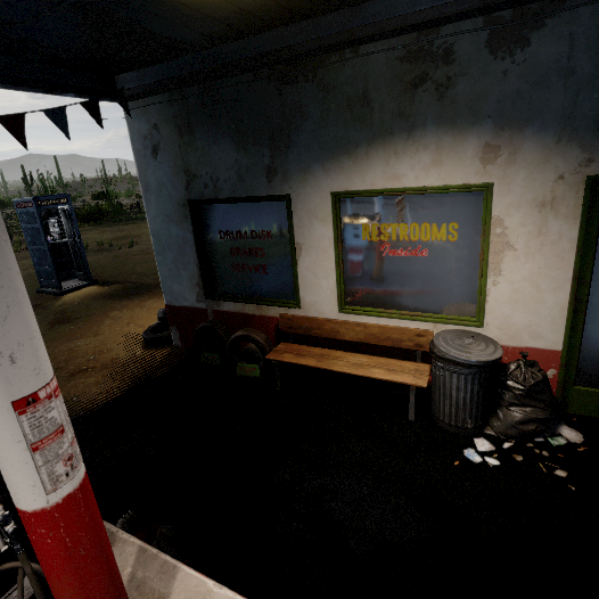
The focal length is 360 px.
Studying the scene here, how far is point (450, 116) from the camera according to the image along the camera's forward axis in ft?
11.6

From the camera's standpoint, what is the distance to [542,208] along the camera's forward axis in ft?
11.5

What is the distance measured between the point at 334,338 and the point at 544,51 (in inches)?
143

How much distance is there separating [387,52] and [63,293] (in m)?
10.3

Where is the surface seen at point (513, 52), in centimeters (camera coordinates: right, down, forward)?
(191, -222, 317)

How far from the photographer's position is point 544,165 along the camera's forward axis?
3.36 meters

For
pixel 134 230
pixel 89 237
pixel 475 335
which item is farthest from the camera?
pixel 134 230

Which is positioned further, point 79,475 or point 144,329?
point 144,329

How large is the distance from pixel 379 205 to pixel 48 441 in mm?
3741

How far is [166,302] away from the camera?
6.40 metres

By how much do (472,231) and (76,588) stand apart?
163 inches

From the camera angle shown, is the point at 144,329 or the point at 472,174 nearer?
the point at 472,174

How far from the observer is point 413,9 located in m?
3.21

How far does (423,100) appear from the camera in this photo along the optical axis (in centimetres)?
360

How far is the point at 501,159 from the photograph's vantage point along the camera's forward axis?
11.5 feet

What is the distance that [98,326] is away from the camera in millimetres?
7837

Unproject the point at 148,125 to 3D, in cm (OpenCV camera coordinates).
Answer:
(-223, -258, 524)

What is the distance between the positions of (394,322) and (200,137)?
3.61 metres

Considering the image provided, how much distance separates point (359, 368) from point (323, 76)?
3377 millimetres

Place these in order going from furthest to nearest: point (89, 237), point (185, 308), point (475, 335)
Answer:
1. point (89, 237)
2. point (185, 308)
3. point (475, 335)

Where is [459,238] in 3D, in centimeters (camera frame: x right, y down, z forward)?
(175, -68, 397)

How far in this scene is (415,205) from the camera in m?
4.05

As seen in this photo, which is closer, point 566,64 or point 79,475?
point 79,475
